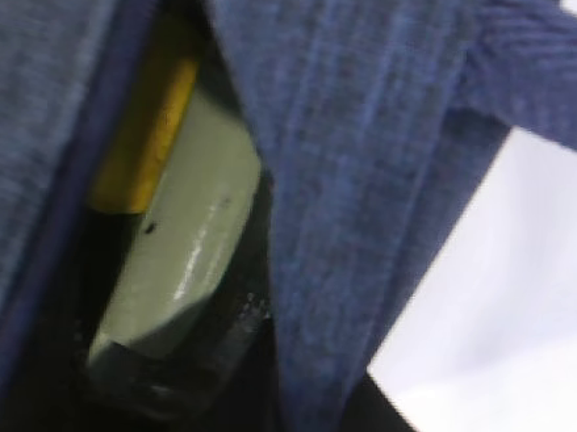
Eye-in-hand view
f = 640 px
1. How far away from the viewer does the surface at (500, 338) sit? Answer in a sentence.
The camera sees the surface at (500, 338) at a depth of 30.6 centimeters.
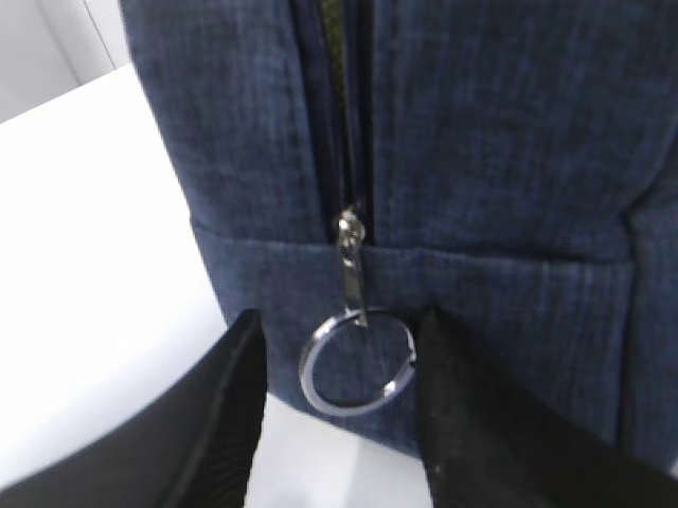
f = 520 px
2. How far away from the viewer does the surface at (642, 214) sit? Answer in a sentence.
The camera sees the surface at (642, 214) at a depth of 9.0 centimeters.
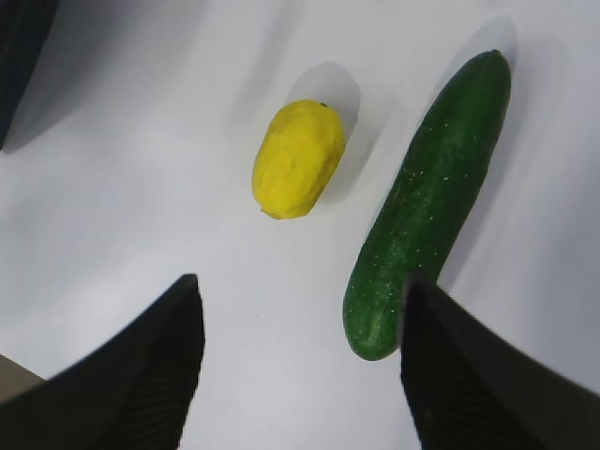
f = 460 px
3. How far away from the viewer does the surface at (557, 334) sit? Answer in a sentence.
The camera sees the surface at (557, 334) at a depth of 27.1 centimeters.
